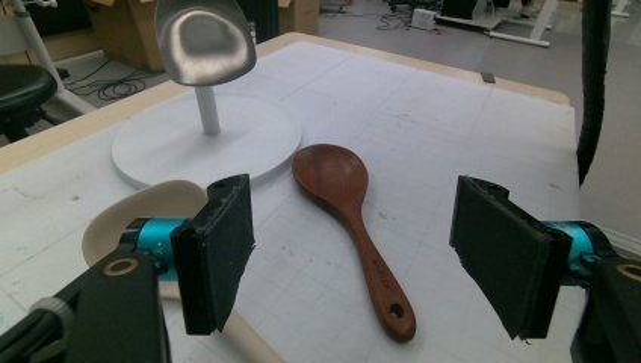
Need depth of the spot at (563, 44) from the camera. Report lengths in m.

It's roughly 3.060m from the lens.

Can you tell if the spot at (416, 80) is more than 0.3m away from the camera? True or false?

true

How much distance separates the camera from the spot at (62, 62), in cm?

About 205.8cm.

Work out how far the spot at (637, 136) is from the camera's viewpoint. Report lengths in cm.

176.9cm, roughly.

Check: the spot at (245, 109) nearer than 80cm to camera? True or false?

true

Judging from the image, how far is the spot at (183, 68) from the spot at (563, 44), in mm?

approx 3865mm

